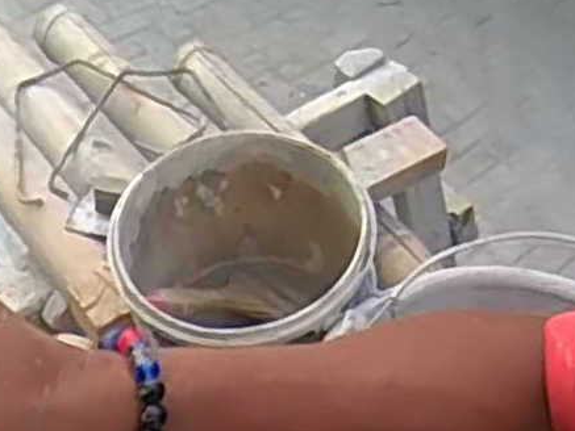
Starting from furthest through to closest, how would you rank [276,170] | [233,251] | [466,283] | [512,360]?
[233,251] → [276,170] → [466,283] → [512,360]

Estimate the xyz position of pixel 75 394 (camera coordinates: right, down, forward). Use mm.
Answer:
(-62, 53, 287)

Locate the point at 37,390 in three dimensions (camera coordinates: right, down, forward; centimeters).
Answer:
(-7.1, 5.0, 28.0)

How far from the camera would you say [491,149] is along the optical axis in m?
2.78

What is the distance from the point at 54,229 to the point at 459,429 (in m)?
0.62

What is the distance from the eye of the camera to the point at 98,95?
1.05 meters

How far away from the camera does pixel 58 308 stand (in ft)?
3.04

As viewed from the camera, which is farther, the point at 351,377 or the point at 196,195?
the point at 196,195

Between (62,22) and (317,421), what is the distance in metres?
0.83

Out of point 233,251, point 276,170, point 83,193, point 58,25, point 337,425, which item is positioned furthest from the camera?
point 58,25

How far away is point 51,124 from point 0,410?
29.64 inches

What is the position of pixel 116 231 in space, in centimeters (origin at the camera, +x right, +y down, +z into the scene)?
(-11.6, 1.1, 66.9)

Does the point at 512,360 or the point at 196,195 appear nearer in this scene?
the point at 512,360

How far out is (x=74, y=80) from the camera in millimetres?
1050

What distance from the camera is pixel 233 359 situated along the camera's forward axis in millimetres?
326

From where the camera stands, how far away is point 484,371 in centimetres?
36.7

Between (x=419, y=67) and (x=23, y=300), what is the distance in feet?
7.04

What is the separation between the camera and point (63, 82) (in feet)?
3.41

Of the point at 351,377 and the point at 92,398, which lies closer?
the point at 92,398

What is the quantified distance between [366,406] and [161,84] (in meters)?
0.73

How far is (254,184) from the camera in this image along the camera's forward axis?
76.2cm

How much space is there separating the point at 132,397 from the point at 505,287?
16.15 inches

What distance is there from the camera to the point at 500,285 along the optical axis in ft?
2.16
